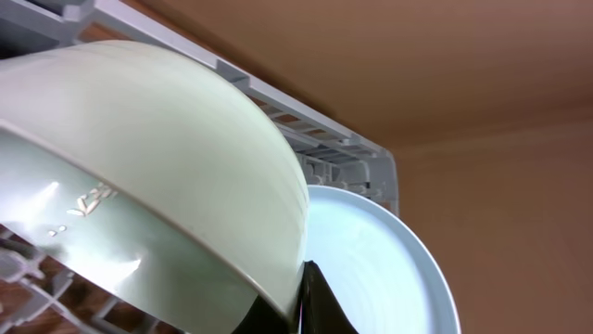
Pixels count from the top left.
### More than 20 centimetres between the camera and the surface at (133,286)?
Nope.

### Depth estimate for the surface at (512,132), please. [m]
Close to 0.549 metres.

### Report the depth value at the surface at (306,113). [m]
Around 0.269 metres.

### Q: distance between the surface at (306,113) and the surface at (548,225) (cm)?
Straight line: 49.5 centimetres.

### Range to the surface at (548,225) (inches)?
The surface at (548,225) sits about 19.6 inches away.

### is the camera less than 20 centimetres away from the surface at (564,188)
Nope.

